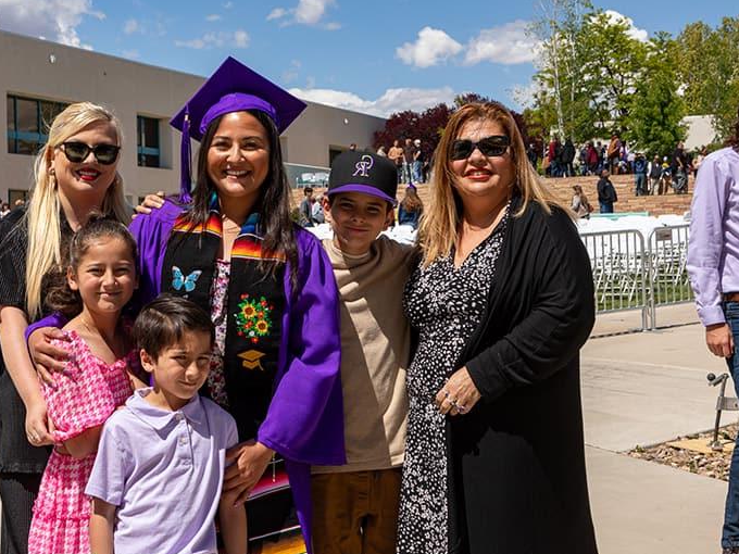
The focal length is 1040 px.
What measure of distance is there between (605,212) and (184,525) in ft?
88.3

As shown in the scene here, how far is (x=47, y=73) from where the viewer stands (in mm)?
35785

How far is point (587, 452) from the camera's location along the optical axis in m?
7.01

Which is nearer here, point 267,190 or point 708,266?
point 267,190

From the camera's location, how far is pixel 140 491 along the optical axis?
8.43 feet

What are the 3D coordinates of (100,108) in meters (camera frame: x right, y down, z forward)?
(-0.77, -0.48, 2.93)

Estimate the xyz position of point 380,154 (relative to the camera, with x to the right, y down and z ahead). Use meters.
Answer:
(0.04, -0.39, 3.35)

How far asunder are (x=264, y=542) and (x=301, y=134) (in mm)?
48750

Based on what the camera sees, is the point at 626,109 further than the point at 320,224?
Yes

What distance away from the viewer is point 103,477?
8.34ft

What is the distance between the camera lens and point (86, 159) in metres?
2.86

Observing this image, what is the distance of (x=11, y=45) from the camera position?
3432 centimetres

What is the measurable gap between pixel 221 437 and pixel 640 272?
35.9 feet

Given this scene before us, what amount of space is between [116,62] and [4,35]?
5621 millimetres

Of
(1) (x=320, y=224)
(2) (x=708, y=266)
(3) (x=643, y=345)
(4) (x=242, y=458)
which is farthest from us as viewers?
(1) (x=320, y=224)

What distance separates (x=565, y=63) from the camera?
52073 millimetres

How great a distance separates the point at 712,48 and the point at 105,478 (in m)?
62.2

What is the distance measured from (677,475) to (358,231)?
400 cm

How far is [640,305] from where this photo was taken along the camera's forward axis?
42.8 feet

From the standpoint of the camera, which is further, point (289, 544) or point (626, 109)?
point (626, 109)

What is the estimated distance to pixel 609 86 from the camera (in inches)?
2067

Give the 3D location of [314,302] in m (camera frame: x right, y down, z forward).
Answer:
(-0.15, 0.07, 2.86)

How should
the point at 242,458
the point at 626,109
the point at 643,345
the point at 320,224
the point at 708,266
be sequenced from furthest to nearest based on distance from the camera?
the point at 626,109 → the point at 320,224 → the point at 643,345 → the point at 708,266 → the point at 242,458
